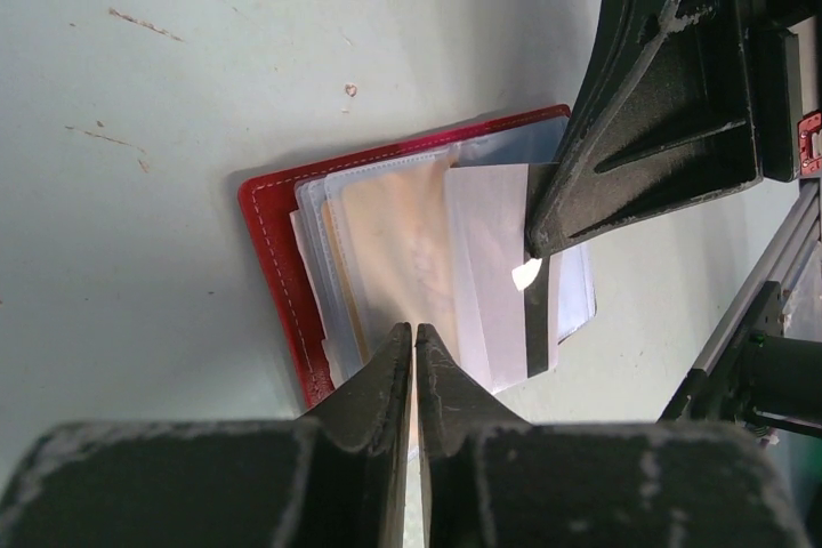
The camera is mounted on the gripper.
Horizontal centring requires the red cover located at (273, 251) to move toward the right.
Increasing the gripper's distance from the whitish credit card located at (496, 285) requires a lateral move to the left.
